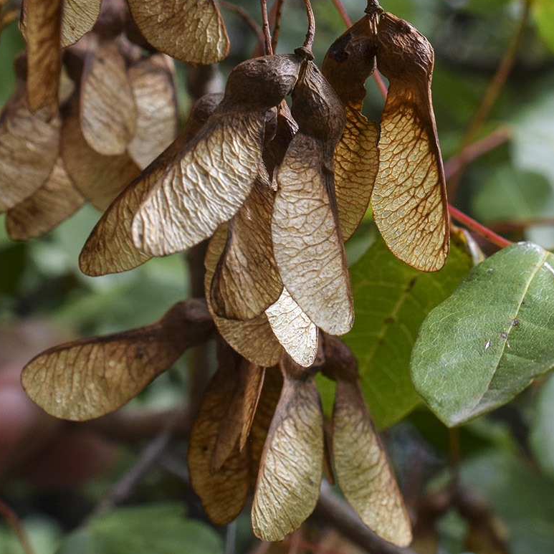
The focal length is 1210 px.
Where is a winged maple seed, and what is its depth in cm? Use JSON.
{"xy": [398, 141], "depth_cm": 10.2}
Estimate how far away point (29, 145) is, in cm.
12.0
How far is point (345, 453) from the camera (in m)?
0.11
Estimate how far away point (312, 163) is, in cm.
9.8
